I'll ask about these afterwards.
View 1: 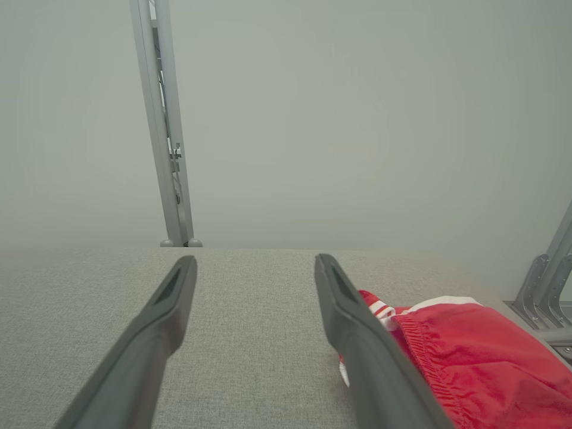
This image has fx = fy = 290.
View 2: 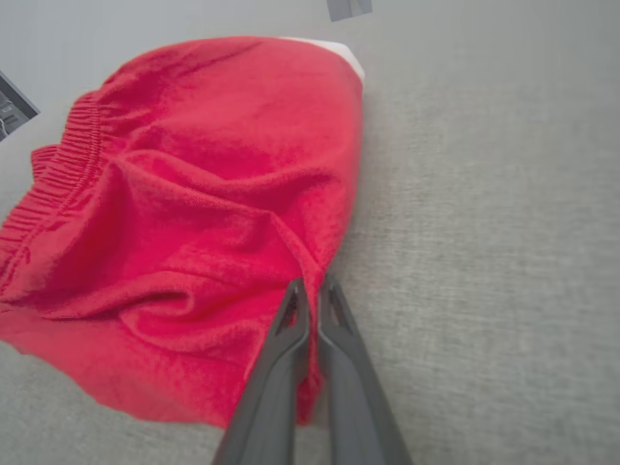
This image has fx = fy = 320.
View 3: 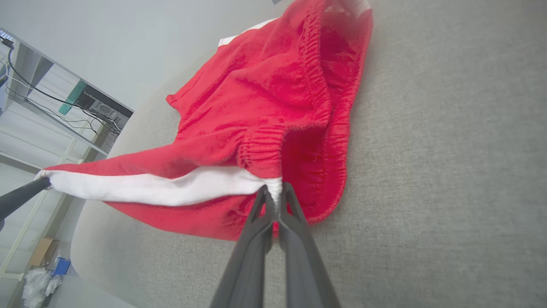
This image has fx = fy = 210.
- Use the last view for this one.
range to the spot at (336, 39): 16 cm.
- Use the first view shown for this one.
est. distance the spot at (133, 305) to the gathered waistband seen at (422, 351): 31 cm.
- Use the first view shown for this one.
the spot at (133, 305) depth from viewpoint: 34 cm.
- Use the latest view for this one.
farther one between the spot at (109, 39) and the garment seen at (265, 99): The spot at (109, 39).
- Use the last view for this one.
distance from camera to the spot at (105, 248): 29 cm.
